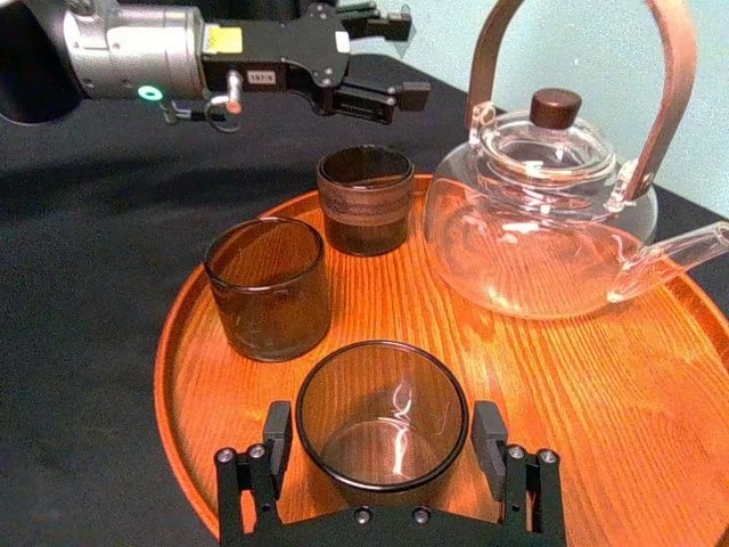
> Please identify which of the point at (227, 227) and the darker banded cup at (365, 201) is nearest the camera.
the darker banded cup at (365, 201)
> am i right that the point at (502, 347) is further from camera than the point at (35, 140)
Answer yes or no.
no
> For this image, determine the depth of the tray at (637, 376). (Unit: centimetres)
24.7 cm
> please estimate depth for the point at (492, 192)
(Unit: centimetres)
26.1 cm
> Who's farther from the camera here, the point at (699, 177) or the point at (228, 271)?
the point at (699, 177)
